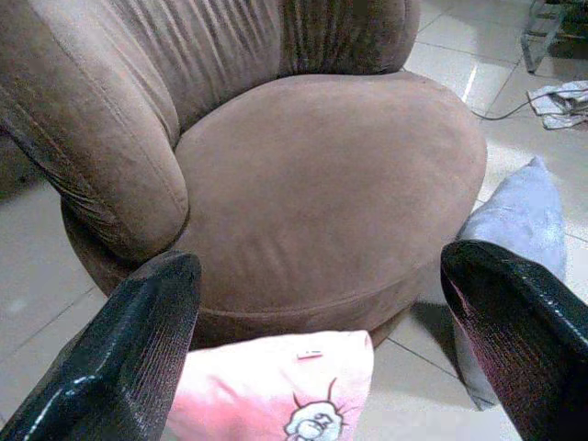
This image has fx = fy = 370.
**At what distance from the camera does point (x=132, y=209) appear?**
about 422 millimetres

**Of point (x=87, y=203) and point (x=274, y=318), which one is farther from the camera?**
point (x=274, y=318)

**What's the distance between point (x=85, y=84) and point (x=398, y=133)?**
about 455 millimetres

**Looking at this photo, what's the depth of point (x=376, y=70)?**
about 863 millimetres

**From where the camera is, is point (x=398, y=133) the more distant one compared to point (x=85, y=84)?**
yes

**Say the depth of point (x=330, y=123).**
about 651 millimetres

